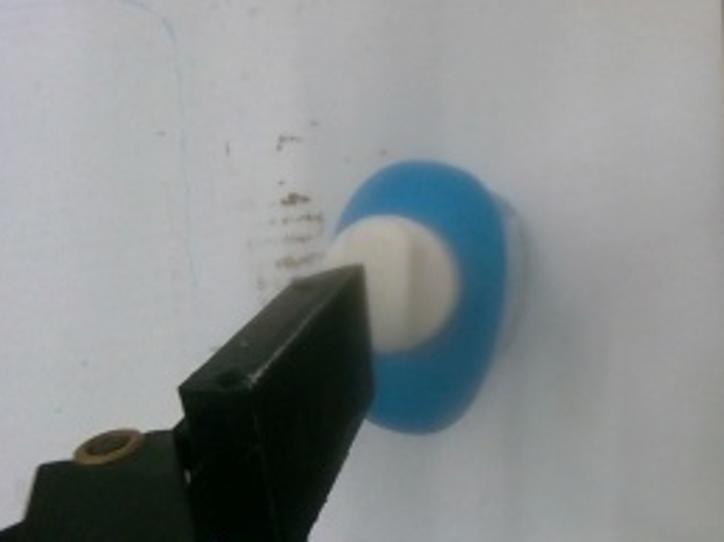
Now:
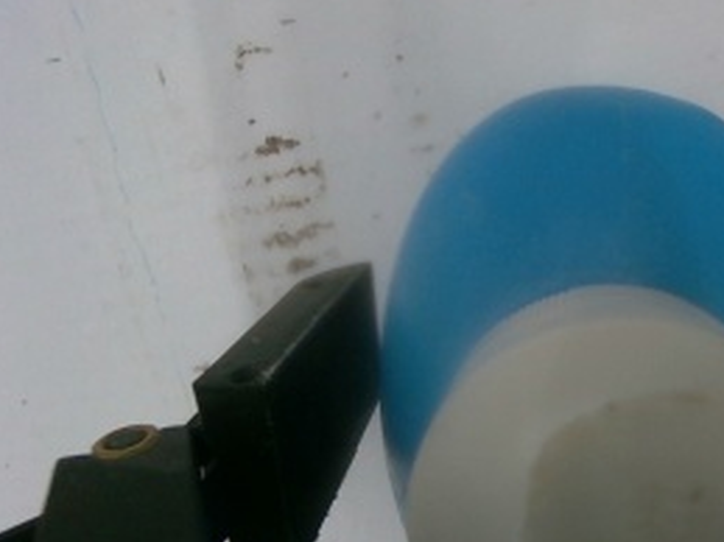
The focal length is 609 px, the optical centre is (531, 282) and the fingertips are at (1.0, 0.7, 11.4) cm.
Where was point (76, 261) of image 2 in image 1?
[144, 264]
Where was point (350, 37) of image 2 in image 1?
[353, 136]
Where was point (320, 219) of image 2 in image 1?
[316, 251]
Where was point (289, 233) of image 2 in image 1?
[293, 258]
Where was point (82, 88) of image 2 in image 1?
[175, 151]
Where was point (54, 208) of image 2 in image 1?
[137, 227]
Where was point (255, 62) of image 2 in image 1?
[289, 146]
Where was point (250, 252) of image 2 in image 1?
[265, 269]
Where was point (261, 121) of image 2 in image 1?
[287, 183]
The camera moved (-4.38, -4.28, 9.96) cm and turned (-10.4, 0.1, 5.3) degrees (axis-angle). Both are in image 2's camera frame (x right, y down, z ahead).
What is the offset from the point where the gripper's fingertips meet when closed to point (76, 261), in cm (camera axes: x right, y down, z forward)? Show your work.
In image 1: (144, 264)
Lens distortion: small
With the camera's turn undone = (144, 264) rotated by (10.4, -0.1, -5.3) degrees = (131, 189)
Shift in y = 189 - 261 = -72 px
Pixels from centre = 189 - 282 = -93 px
Depth = (focal length × move down - pixels from centre × move ahead) / shift = (609 × (-4.28) - (-93) × 9.96) / (-72) = (-2606.52 - (-926.28)) / (-72) = -1680.24 / (-72) = 23.3 cm
Right of the camera ≈ -17.6 cm
Down from the camera ≈ -0.8 cm
From the fingertips = (right, down, depth) - fingertips = (-17.6, -0.8, 23.3) - (1.0, 0.7, 11.4) = (-18.6, -1.5, 11.9) cm
Would closing now pinch that exact spot? no
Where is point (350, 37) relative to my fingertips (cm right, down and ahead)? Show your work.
In image 1: (353, 136)
Lens distortion: small
With the camera's turn undone = (353, 136) rotated by (10.4, -0.1, -5.3) degrees = (322, 31)
Shift in x = 322 - 350 = -28 px
Pixels from centre = 322 - 531 = -209 px
Depth = (focal length × move right - pixels from centre × move ahead) / shift = (609 × (-4.38) - (-209) × 9.96) / (-28) = (-2667.42 - (-2081.64)) / (-28) = -585.78 / (-28) = 20.9 cm
Right of the camera = (x - centre x) × depth / focal length = (350 - 531) × 20.9 / 609 = -6.2 cm
Down from the camera = (y - centre y) × depth / focal length = (37 - 282) × 20.9 / 609 = -8.4 cm
From the fingertips = (right, down, depth) - fingertips = (-6.2, -8.4, 20.9) - (1.0, 0.7, 11.4) = (-7.2, -9.1, 9.5) cm
Would closing now pinch that exact spot? no
